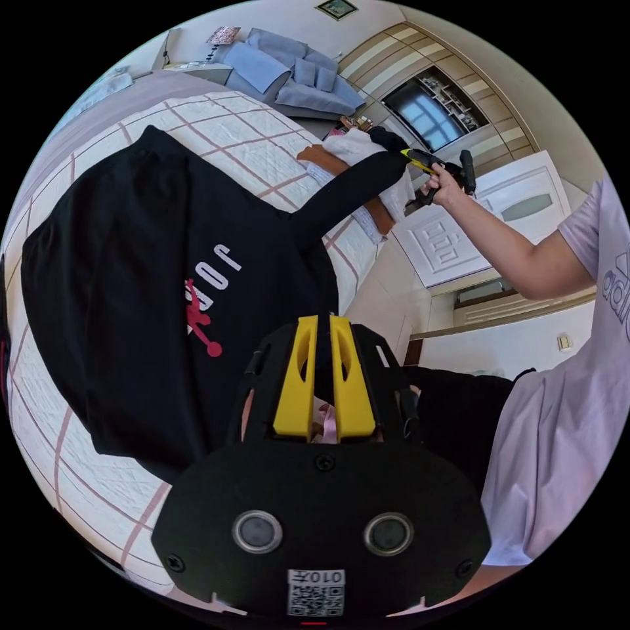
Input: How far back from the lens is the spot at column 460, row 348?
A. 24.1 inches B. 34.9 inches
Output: B
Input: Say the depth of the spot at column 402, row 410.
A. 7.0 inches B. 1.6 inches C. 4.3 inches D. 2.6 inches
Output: D
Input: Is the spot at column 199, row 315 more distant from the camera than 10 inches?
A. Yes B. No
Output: B
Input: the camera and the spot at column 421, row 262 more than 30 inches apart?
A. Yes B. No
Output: A
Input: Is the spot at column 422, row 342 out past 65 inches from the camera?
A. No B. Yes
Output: A
